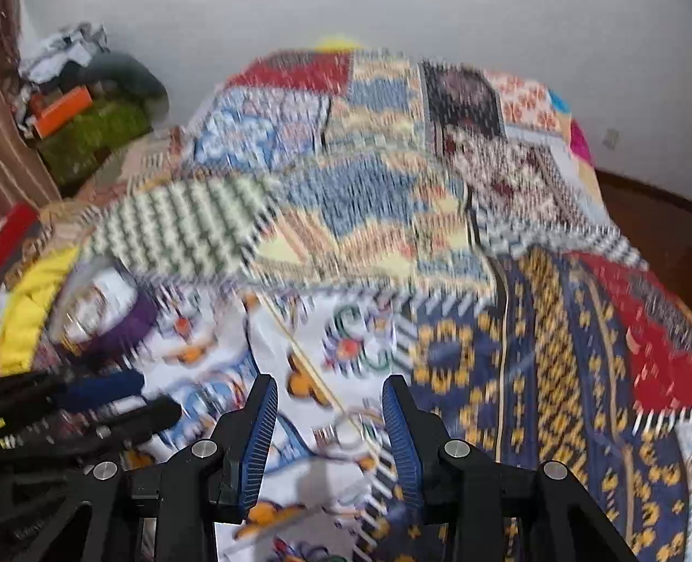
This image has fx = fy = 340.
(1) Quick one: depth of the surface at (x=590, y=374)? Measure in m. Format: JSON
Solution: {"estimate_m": 0.145}
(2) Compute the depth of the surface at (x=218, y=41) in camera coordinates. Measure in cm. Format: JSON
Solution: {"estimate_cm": 110.4}
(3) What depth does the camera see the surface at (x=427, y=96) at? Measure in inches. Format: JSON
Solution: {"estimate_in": 20.7}
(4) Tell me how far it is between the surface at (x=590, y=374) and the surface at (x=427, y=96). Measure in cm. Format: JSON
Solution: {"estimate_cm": 53.7}
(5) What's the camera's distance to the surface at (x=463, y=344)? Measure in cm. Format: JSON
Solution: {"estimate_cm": 19.1}
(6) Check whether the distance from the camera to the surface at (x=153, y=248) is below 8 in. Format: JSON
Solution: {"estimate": false}
